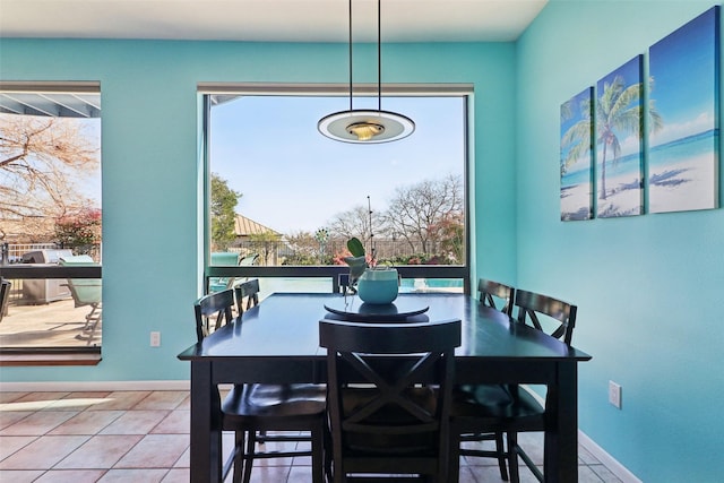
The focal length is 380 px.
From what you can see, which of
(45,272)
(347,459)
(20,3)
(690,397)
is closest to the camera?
(347,459)

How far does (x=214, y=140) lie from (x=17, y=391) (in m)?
2.48

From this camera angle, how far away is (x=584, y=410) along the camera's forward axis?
2.14 meters

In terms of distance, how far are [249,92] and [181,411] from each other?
95.1 inches

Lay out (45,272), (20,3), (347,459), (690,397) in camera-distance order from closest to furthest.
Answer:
1. (347,459)
2. (690,397)
3. (20,3)
4. (45,272)

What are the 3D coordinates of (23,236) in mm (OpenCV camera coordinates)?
(-2722, -36, 3014)

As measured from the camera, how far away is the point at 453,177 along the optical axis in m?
3.13

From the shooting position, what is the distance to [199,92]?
297cm

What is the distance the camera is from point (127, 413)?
2.55 m

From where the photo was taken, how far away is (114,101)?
9.62ft

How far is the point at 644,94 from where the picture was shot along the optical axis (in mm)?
1630

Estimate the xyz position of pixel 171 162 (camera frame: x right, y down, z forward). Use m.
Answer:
(-1.50, -0.62, 2.96)

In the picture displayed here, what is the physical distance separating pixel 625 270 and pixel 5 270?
14.0 feet

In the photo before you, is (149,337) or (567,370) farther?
(149,337)

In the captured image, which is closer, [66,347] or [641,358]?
[641,358]

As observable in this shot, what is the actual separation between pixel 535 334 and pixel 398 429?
686mm

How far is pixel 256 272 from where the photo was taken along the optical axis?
311cm

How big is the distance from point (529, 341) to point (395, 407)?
552mm

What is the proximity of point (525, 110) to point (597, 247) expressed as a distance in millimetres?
1310

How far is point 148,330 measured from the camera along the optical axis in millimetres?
2949

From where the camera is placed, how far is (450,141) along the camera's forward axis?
313 cm

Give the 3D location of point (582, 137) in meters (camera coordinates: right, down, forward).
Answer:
(1.23, -0.58, 2.09)

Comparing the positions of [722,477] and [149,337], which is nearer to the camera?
[722,477]
